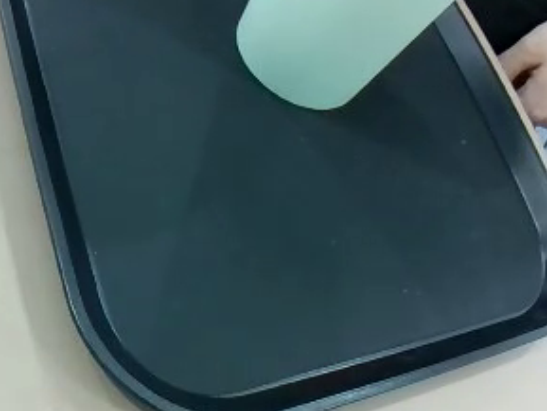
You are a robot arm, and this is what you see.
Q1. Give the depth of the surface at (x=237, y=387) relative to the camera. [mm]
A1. 242 mm

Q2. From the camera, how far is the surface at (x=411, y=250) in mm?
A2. 307 mm

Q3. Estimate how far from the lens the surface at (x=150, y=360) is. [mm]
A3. 233 mm

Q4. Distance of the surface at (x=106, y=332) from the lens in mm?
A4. 229 mm

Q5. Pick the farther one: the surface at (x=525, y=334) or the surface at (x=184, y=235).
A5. the surface at (x=525, y=334)

